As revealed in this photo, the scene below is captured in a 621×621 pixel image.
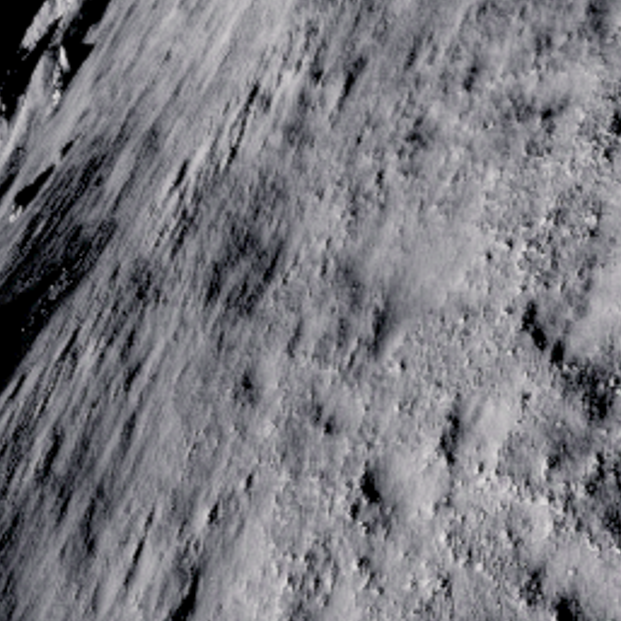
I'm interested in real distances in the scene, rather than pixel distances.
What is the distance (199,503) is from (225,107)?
14.7 m

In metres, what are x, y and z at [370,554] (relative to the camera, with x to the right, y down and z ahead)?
(0.56, 2.30, 7.05)

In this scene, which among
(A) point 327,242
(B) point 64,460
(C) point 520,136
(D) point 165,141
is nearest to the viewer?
(C) point 520,136

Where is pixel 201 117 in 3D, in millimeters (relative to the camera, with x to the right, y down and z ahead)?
(-3386, -5600, 24567)

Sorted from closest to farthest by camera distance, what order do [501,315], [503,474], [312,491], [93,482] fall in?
[503,474]
[501,315]
[312,491]
[93,482]

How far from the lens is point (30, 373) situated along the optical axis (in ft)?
73.8

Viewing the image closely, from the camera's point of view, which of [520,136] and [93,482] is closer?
[520,136]

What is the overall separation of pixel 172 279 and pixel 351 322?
26.9 feet

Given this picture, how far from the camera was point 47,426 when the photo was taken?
59.7ft

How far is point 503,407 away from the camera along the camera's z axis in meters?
6.92

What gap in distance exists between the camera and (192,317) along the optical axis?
14854 millimetres

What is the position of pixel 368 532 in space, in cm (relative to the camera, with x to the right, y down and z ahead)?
(55, 215, 726)

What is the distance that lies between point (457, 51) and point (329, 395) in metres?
5.58

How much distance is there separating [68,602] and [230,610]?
4.82 meters

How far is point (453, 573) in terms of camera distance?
6.16 meters

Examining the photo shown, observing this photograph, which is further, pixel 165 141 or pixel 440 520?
pixel 165 141

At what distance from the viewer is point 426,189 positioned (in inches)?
410

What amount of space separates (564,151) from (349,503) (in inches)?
164

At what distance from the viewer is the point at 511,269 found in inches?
317

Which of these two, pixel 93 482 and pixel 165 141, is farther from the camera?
pixel 165 141

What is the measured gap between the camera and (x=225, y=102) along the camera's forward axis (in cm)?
2291

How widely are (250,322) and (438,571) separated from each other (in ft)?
22.6

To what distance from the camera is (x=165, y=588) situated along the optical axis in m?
9.63
